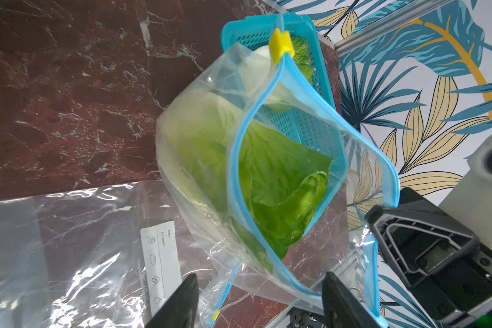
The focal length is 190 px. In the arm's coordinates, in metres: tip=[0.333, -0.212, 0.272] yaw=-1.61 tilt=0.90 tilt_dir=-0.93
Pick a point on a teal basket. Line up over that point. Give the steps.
Teal basket: pixel (250, 31)
Where the gripper would land: (136, 215)
Gap right in the picture ≈ 0.123 m
Gap up in the picture ≈ 0.263 m
Picture right, in the arm's axes = (cos(yaw), sin(yaw)) = (cos(-1.61), sin(-1.61)) = (-0.039, -0.999)
Picture up, in the arm's axes = (-sin(yaw), cos(yaw)) = (0.999, -0.039)
Move = gap right × picture right + gap up × picture up = 0.123 × (-0.039, -0.999) + 0.263 × (0.999, -0.039) = (0.258, -0.133) m
Goal = tip + move = (0.333, -0.212) + (0.258, -0.133) = (0.591, -0.345) m
Distance to move = √(0.258² + (-0.133)²) = 0.290 m
Already lined up (within 0.02 m)? 0.290 ≥ 0.02, so no
